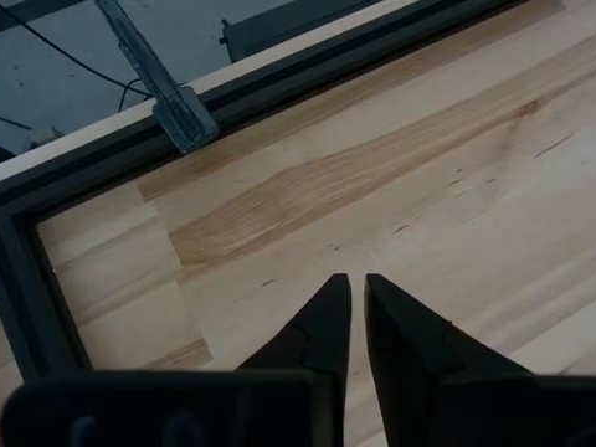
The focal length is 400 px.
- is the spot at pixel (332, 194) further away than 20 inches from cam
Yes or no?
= no
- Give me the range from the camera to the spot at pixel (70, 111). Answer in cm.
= 104
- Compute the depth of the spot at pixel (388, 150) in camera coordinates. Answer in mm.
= 227
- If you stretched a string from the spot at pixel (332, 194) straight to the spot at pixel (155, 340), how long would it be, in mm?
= 119
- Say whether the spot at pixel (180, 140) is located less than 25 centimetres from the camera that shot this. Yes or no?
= yes
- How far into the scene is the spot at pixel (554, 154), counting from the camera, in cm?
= 22
